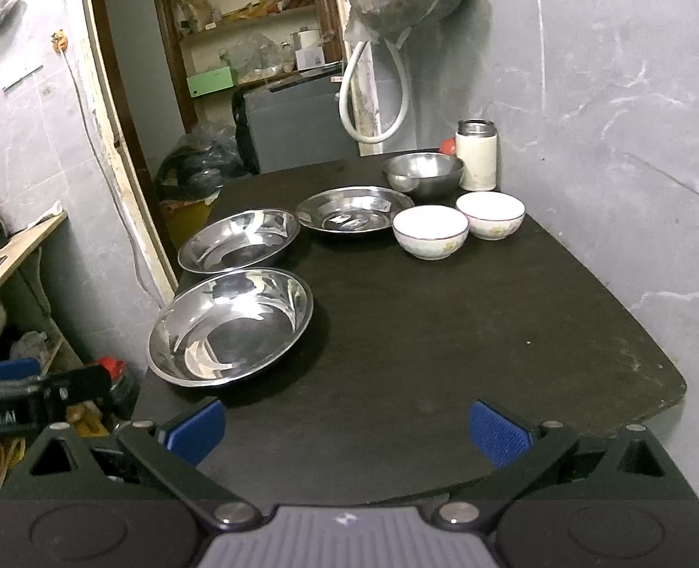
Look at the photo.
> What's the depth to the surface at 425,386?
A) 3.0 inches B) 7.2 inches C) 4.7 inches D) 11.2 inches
D
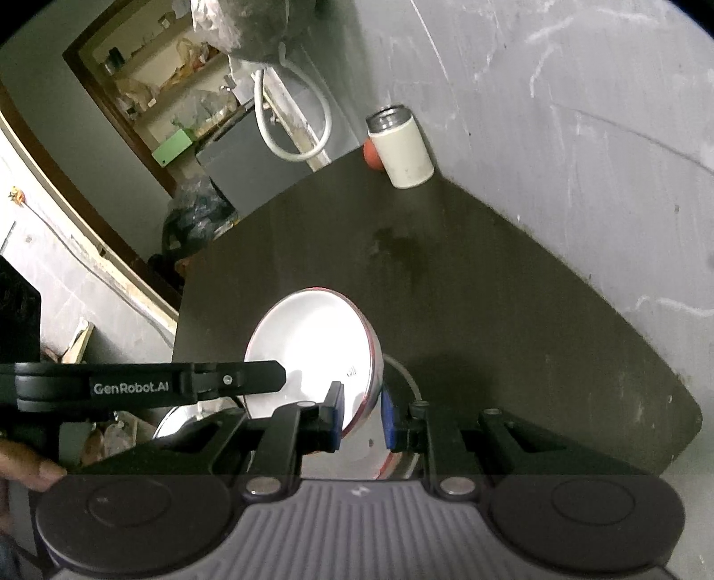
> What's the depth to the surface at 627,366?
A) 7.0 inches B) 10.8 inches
A
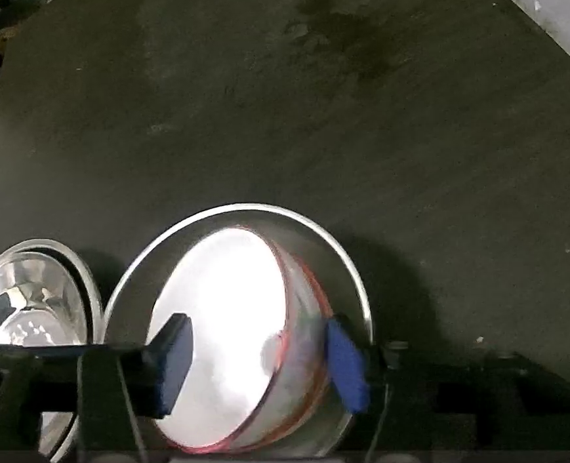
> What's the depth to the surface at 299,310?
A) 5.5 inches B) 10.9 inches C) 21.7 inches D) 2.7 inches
A
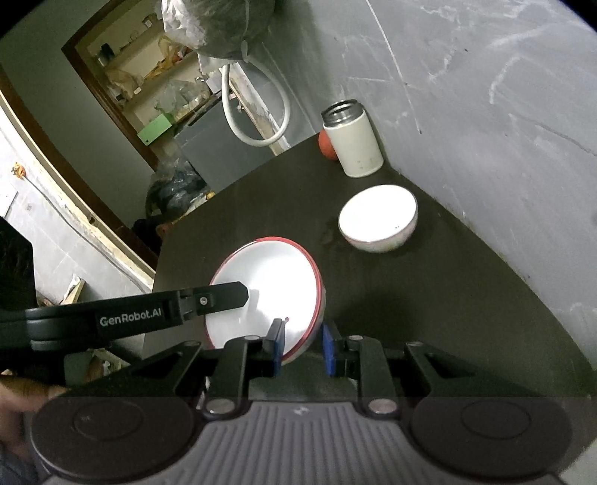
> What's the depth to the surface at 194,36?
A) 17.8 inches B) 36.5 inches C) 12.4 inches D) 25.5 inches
C
